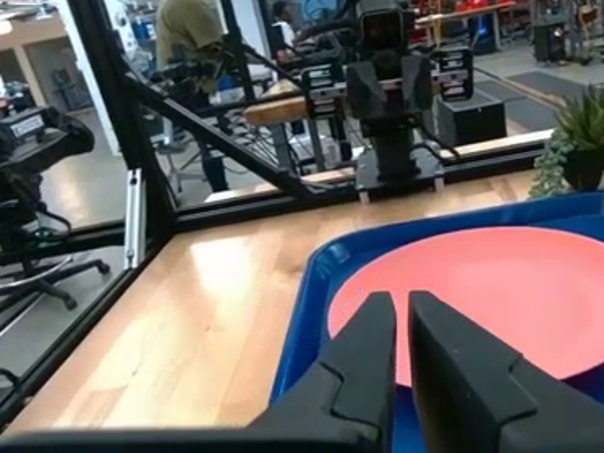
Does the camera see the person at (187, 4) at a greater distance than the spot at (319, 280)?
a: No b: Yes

b

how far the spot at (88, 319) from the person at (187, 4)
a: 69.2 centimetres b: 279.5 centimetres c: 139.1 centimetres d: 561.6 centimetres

b

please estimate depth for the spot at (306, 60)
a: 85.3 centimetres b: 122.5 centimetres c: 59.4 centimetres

c

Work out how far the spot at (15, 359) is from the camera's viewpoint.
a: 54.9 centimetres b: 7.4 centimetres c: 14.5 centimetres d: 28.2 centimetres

a

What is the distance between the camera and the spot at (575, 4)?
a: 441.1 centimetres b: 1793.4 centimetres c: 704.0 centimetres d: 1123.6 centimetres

a

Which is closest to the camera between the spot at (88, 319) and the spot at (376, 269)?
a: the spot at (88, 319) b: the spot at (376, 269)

b

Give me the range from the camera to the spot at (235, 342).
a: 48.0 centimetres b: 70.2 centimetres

a

